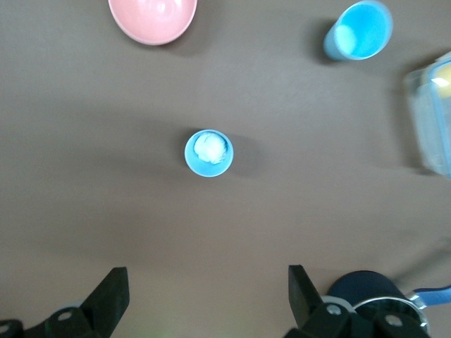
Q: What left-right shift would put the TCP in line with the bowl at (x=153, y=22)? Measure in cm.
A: Left: 10.8 centimetres
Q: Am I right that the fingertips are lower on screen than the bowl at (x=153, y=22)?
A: Yes
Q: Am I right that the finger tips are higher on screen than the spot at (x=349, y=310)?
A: Yes
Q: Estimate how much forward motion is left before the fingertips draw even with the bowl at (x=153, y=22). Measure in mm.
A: Approx. 320 millimetres
